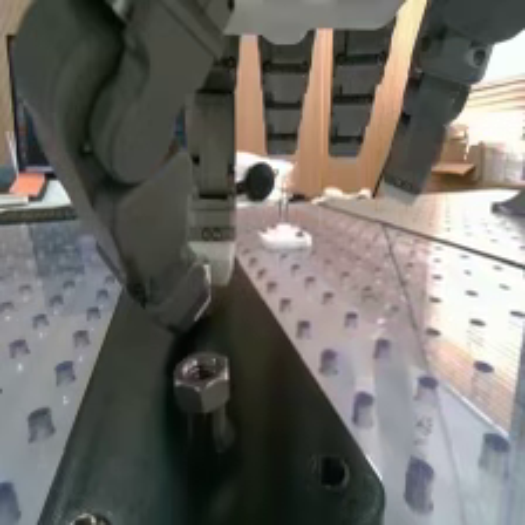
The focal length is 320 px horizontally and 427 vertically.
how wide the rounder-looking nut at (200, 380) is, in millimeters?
13
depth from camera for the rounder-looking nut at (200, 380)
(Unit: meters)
0.075
